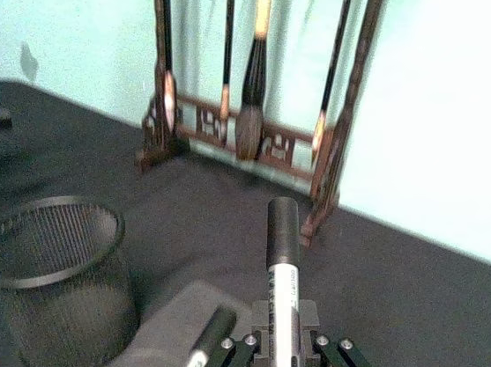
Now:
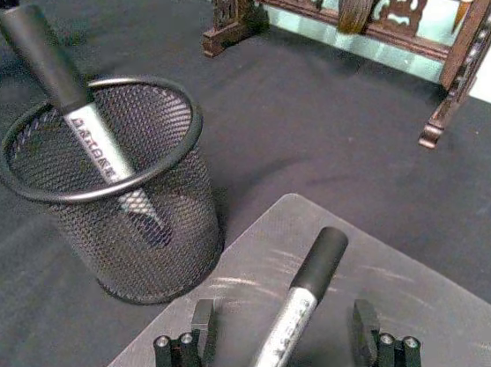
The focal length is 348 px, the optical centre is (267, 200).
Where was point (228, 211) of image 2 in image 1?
[145, 298]
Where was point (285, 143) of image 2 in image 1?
[195, 243]
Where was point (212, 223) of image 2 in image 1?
[130, 309]
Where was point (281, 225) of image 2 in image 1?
[187, 307]
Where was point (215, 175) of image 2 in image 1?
[136, 269]
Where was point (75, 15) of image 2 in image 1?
[20, 134]
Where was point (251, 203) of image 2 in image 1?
[164, 291]
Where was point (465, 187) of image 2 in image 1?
[328, 273]
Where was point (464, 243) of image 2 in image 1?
[324, 313]
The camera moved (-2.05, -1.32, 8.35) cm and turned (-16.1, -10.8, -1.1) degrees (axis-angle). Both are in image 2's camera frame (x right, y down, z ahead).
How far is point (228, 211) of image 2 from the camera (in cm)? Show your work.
Match in image 1: (145, 298)
Lens distortion: small
With the camera's turn undone = (145, 298) rotated by (16.1, 10.8, 1.1) degrees = (217, 194)
Parallax in y = 194 - 211 = -17 px
Pixels from centre = 194 - 200 = -6 px
Depth = (focal length * move down - pixels from centre * move ahead) / parallax = (348 * (-1.32) - (-6) * 8.35) / (-17) = (-459.36 - (-50.1)) / (-17) = -409.26 / (-17) = 24.1 cm
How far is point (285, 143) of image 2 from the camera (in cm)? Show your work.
Match in image 1: (195, 243)
Lens distortion: small
With the camera's turn undone = (195, 243) rotated by (16.1, 10.8, 1.1) degrees = (262, 144)
Parallax in x = 262 - 285 = -23 px
Pixels from centre = 262 - 267 = -5 px
Depth = (focal length * move right - pixels from centre * move ahead) / parallax = (348 * (-2.05) - (-5) * 8.35) / (-23) = (-713.4 - (-41.75)) / (-23) = -671.65 / (-23) = 29.2 cm
